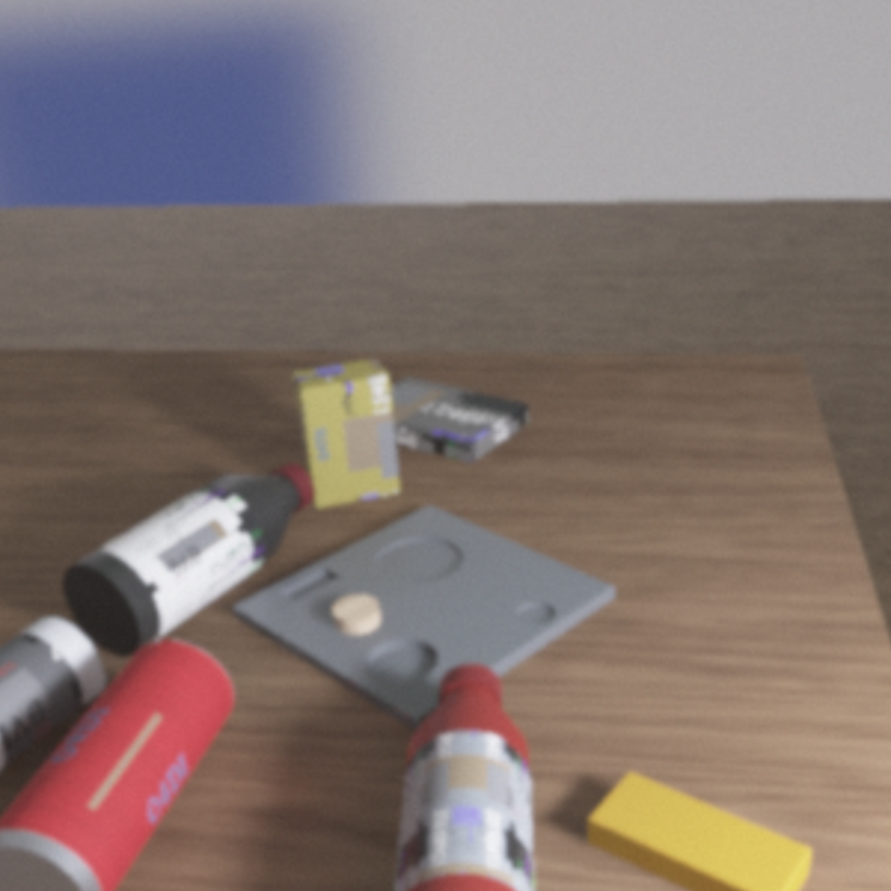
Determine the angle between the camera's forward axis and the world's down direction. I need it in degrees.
About 64 degrees.
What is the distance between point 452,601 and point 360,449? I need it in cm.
About 15.5 cm.
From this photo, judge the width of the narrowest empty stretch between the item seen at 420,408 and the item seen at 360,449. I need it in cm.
About 3.9 cm.
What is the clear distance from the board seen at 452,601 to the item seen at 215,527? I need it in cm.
About 1.3 cm.
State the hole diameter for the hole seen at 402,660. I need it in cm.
About 3.8 cm.
